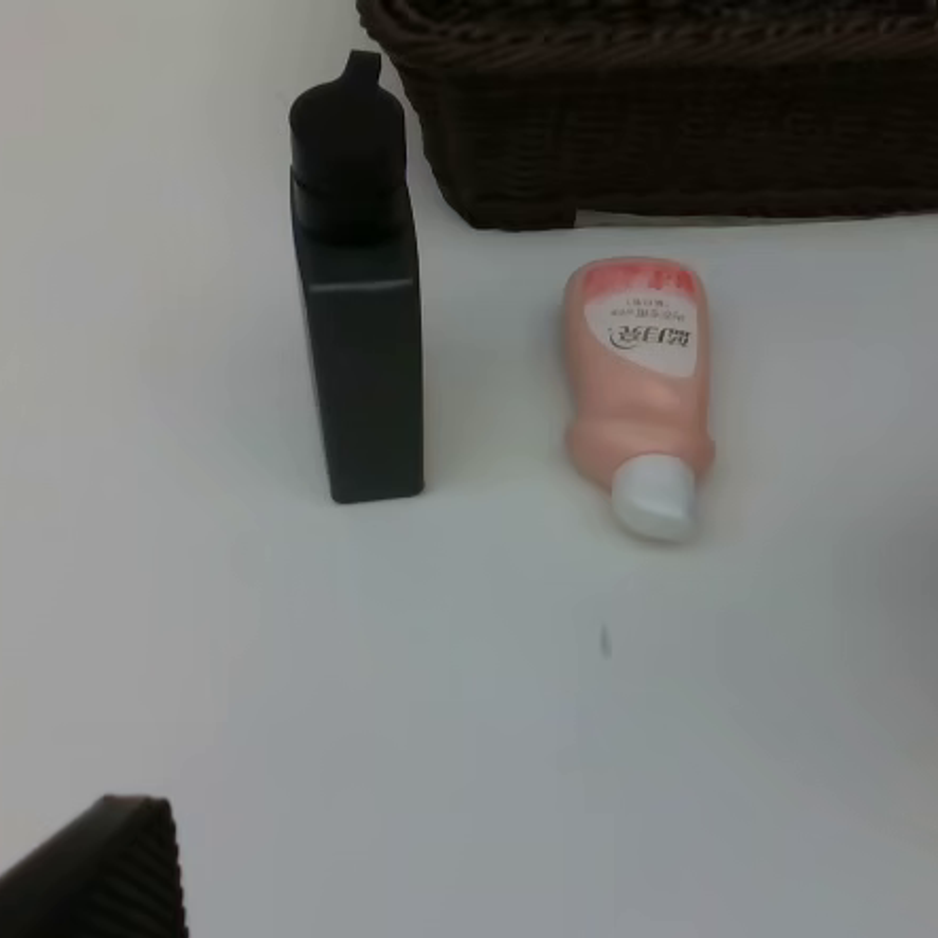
left or right from the fingertips to the bottle at pixel [348, 149] = left
claw tip to the dark basket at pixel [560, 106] distance = 39.2 cm
end effector advance needed to reach the bottle at pixel [348, 149] = 26.1 cm
